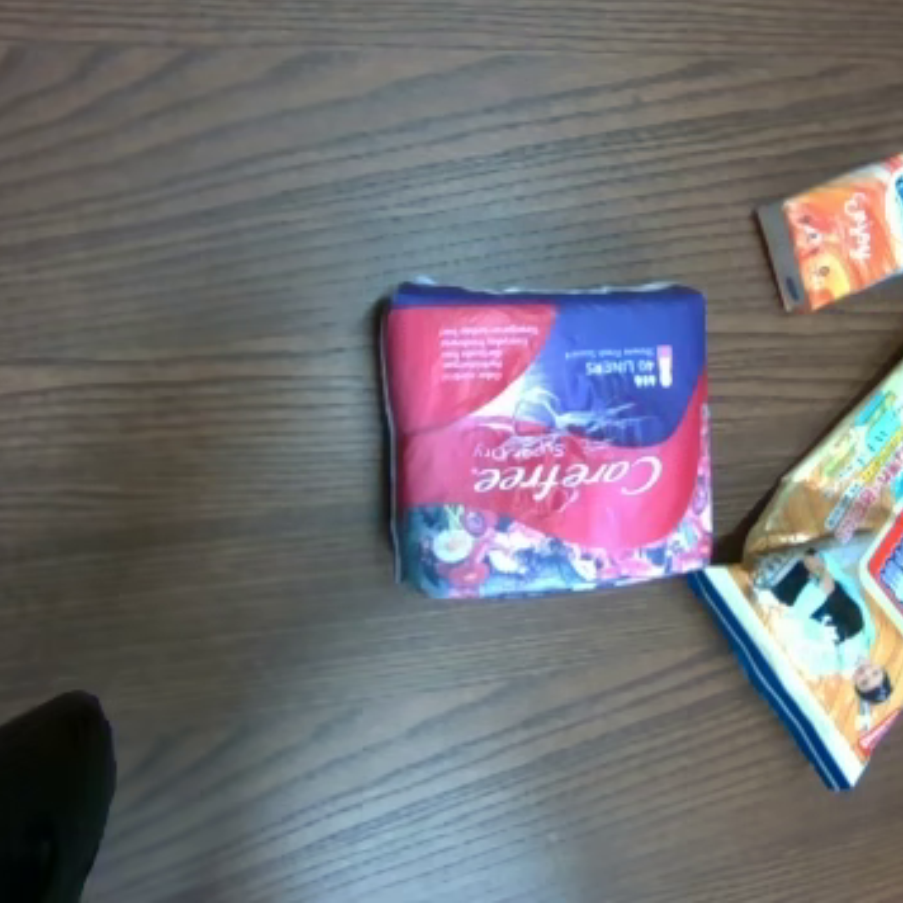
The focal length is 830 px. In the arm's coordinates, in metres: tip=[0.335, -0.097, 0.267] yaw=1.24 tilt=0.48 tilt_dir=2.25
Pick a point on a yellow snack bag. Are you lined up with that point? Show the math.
Yellow snack bag: at (856, 589)
Going straight down, the gripper lands at: (355, 490)
Offset right in the picture ≈ 0.221 m
Offset up in the picture ≈ -0.045 m
Picture right, in the arm's axes = (cos(yaw), sin(yaw)) = (cos(1.24), sin(1.24)) = (0.325, 0.946)
Picture up, in the arm's axes = (-sin(yaw), cos(yaw)) = (-0.946, 0.325)
Move = offset right × picture right + offset up × picture up = 0.221 × (0.325, 0.946) + (-0.045) × (-0.946, 0.325) = (0.114, 0.194) m
New position = tip + move = (0.335, -0.097) + (0.114, 0.194) = (0.449, 0.097) m
Distance to move = √(0.114² + 0.194²) = 0.225 m
Lined up (within 0.02 m)? 0.225 ≥ 0.02, so no
